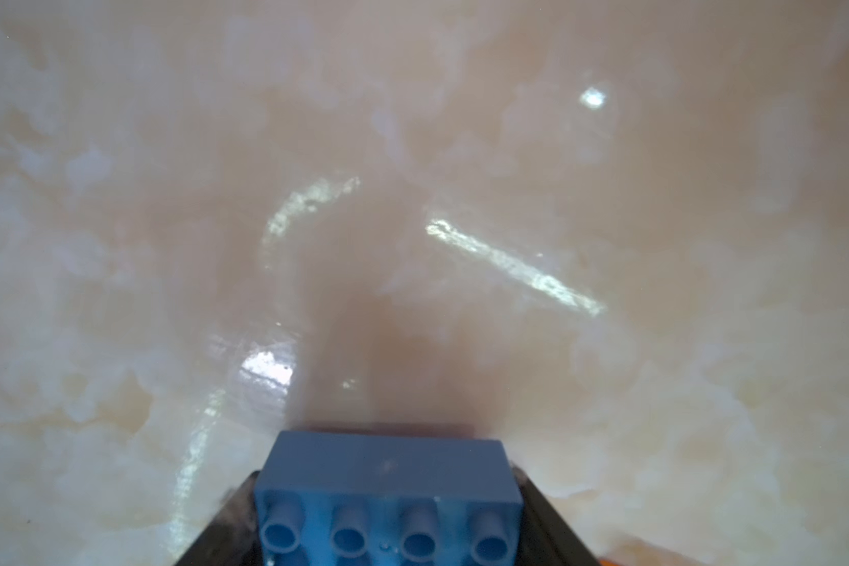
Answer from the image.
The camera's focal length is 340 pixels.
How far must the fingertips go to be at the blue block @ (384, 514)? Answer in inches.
0.6
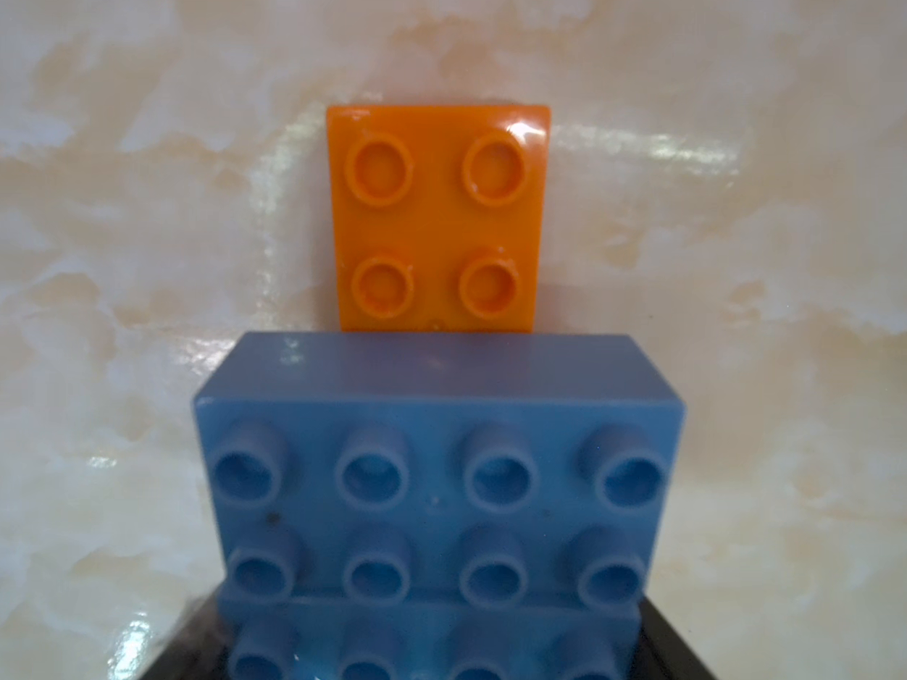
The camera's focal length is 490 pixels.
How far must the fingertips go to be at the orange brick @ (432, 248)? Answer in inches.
2.6
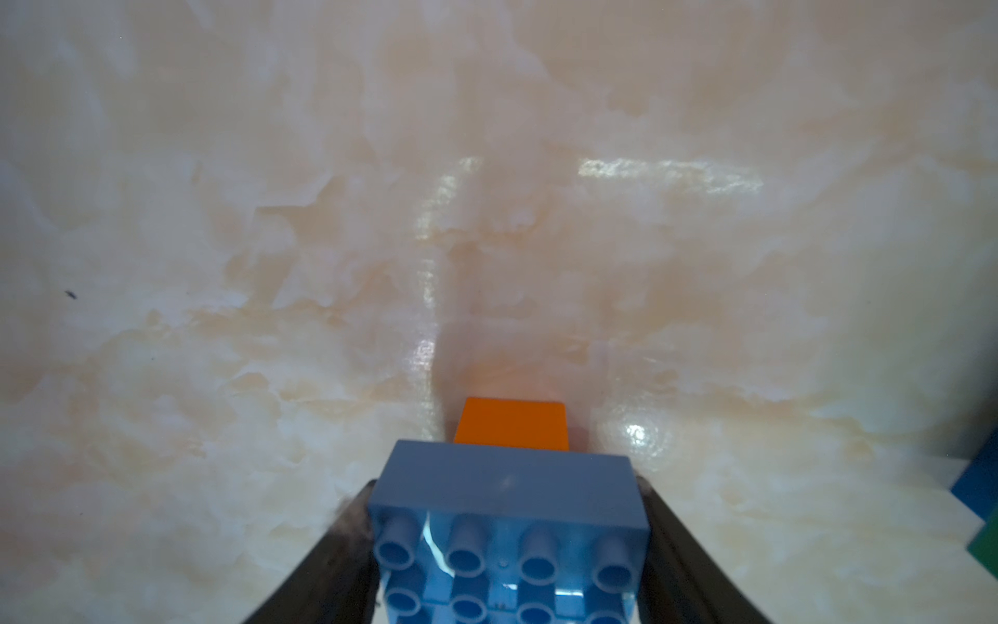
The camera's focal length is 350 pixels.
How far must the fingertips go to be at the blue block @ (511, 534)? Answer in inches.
0.9
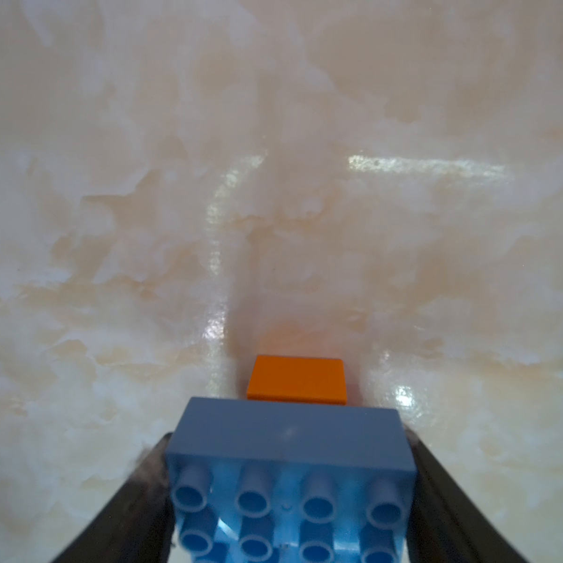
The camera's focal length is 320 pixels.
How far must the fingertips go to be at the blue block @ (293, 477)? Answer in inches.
0.9
